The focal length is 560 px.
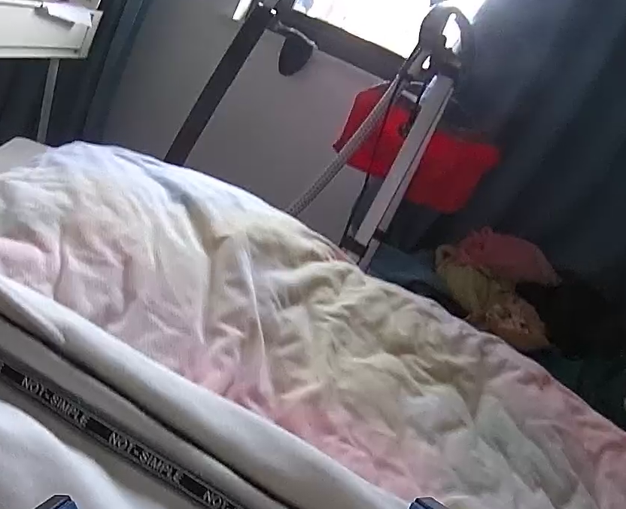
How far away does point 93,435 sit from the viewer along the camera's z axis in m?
0.25

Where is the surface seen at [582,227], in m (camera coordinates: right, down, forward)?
(0.797, -0.113, 1.530)

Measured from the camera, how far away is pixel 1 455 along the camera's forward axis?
0.627ft

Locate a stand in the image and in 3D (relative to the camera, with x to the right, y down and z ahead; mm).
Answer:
(420, 145), at (219, -226, 1121)

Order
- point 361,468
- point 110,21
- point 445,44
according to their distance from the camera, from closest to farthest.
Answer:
point 361,468 < point 445,44 < point 110,21

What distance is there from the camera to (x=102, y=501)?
0.20m

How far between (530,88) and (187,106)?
106.8 cm

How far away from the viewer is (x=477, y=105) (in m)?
1.52

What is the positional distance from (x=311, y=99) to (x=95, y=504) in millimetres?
1574

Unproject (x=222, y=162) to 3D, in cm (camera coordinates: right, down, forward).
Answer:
(-28.0, -29.8, 176.0)

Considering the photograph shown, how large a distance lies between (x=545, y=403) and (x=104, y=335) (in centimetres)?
49.2

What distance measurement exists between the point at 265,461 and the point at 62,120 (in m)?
1.72

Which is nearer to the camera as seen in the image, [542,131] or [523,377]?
[523,377]

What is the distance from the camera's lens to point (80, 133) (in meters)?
1.74

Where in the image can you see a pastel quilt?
(315, 312)

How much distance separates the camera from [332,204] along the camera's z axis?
4.297 feet

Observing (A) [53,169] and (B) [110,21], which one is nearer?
(A) [53,169]

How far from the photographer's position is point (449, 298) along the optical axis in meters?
1.36

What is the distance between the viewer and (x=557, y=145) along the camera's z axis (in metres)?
1.51
